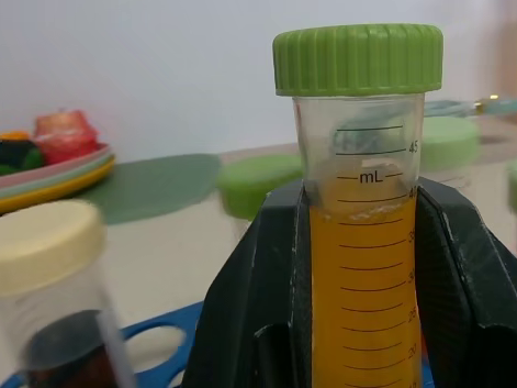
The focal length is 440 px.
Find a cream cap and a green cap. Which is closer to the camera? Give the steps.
Cream cap: at (29, 248), depth: about 11.7 cm
Green cap: at (356, 59), depth: about 7.8 cm
Comparison: 7.8 < 11.7
Closer to the camera: green cap
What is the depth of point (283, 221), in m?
0.075
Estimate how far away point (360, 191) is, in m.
0.087
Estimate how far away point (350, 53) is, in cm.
7.8
